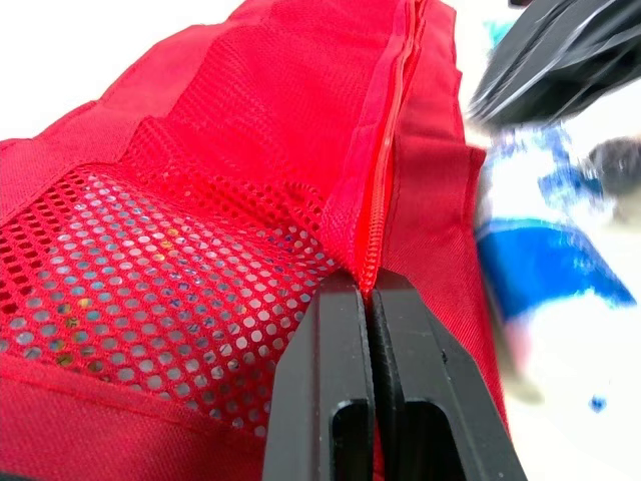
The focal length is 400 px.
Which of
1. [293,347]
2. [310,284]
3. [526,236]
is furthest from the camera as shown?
[526,236]

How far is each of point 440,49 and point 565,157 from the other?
94 mm

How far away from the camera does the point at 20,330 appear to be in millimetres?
77

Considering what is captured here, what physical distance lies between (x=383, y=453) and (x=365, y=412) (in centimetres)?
1.4

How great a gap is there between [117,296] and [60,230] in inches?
1.06

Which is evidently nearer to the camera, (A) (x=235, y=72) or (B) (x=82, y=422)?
(B) (x=82, y=422)

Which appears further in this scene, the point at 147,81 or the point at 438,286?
the point at 147,81

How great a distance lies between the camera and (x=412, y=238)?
0.135 meters

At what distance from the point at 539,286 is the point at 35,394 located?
0.132 meters

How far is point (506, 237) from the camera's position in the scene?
139 mm

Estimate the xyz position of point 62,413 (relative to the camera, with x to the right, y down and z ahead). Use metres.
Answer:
(-0.046, 0.030, 0.069)

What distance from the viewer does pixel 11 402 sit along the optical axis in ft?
0.223

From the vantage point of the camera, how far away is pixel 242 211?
123 mm

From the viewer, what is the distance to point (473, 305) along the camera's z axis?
129 mm

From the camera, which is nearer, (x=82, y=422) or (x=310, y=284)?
(x=82, y=422)

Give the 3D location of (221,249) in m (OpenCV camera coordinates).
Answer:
(-0.028, 0.001, 0.106)

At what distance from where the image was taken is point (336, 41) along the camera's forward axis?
0.550 feet

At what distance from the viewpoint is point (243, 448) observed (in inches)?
3.03

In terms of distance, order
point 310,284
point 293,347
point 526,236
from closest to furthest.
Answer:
point 293,347, point 310,284, point 526,236

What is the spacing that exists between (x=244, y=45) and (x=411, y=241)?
10.6 centimetres

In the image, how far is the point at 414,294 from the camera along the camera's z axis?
7.3 centimetres

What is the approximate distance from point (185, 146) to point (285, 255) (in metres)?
0.057

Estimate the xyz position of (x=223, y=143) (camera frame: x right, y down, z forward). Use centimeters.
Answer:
(-3.5, -3.6, 13.8)
